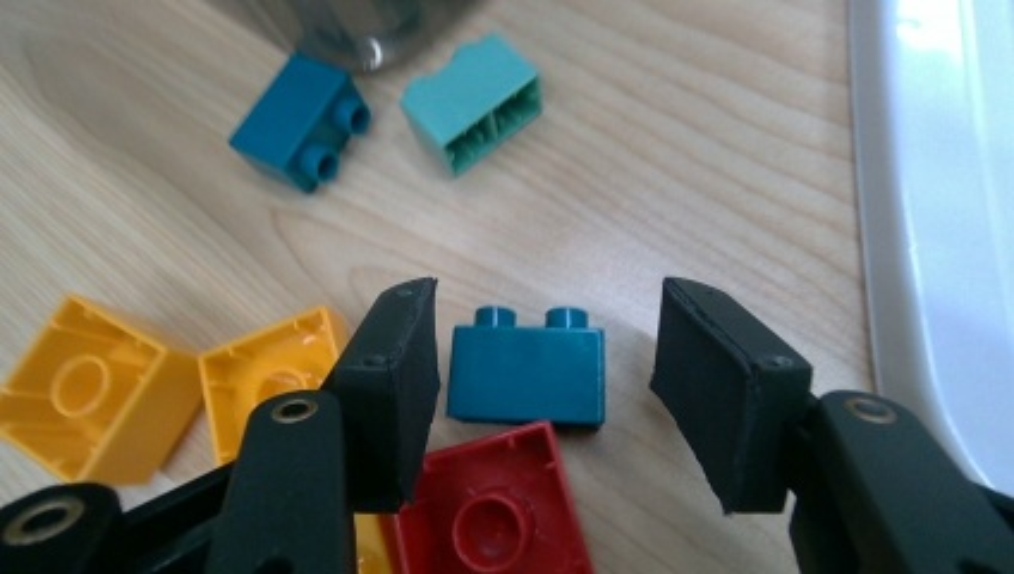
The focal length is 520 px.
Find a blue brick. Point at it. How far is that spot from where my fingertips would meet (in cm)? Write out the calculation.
Where the fingertips would meet: pixel (546, 326), depth ≈ 11.2 cm
Blue brick: pixel (312, 111), depth ≈ 13.4 cm
Forward = object depth - fingertip depth = 13.4 - 11.2 = 2.2 cm
Right of the fingertips ≈ -5.9 cm
Down from the fingertips ≈ -5.4 cm
Straight-line distance = √(forward² + right² + down²) = √(2.2² + (-5.9)² + (-5.4)²) = 8.3 cm
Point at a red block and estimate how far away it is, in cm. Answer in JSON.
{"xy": [491, 520], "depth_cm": 9.9}
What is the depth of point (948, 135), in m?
0.12
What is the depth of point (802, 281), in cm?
11.8
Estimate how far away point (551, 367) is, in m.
0.11
